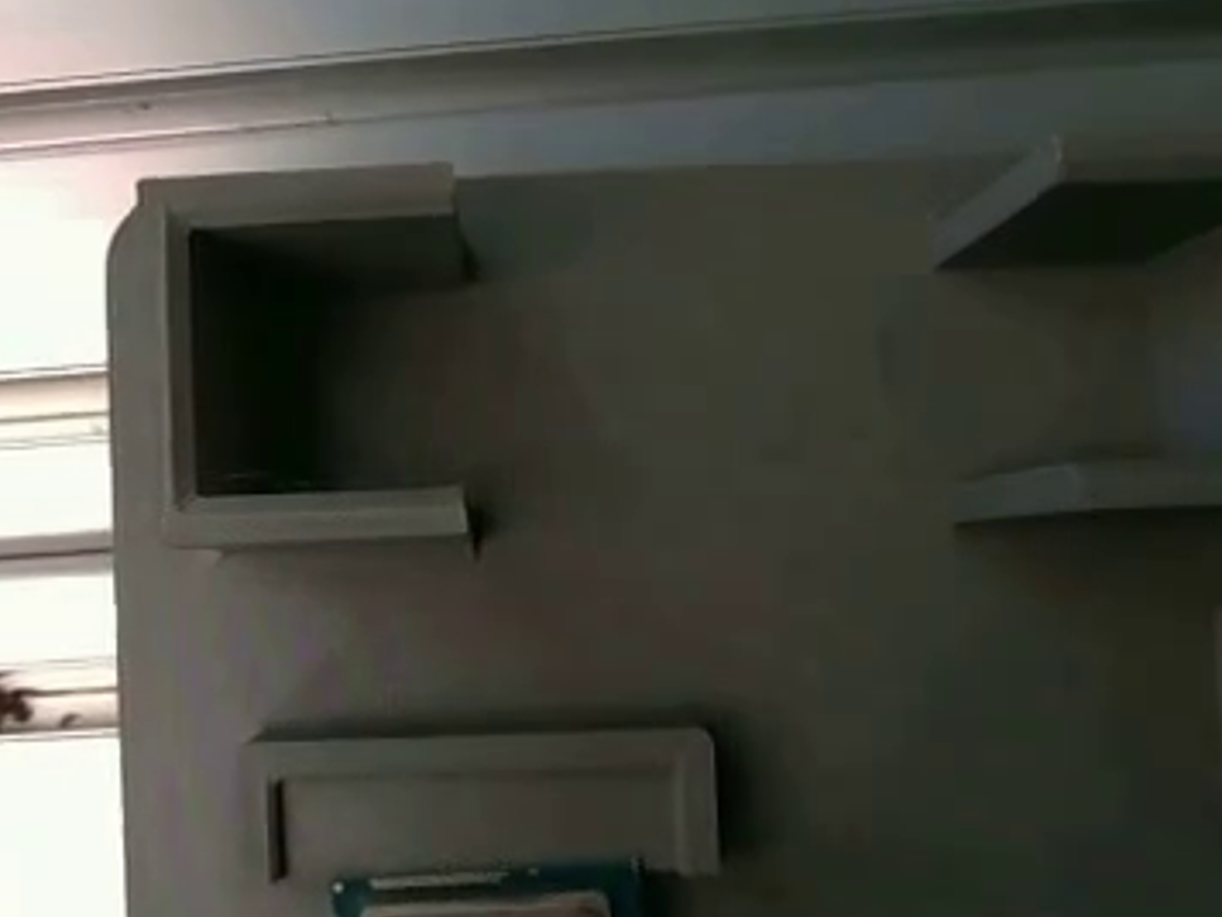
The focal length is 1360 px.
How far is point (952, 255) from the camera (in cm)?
16.7
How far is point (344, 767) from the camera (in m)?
0.167
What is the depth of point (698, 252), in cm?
17.6
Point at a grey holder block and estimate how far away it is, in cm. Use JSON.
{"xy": [437, 801], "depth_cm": 16.7}
